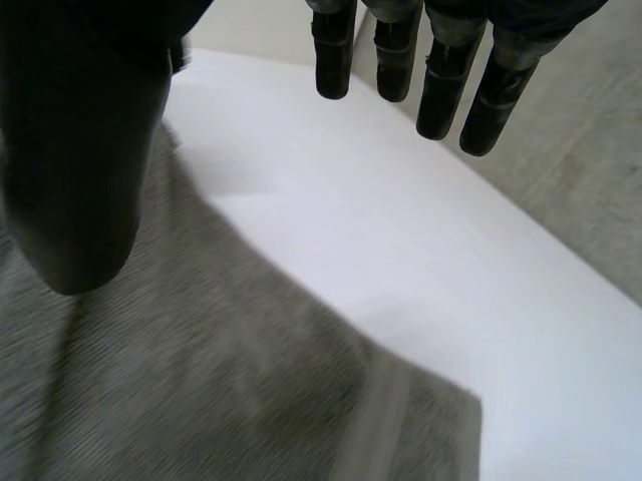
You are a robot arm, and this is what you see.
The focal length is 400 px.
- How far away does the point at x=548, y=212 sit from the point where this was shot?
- 68.6 cm
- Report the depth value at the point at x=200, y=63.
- 74.0 cm
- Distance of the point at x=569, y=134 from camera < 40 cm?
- no
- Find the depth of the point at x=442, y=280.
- 49.2 cm
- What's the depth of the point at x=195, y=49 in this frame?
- 78.1 cm
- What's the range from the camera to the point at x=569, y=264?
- 62.5 cm
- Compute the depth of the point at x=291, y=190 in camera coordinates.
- 52.3 cm
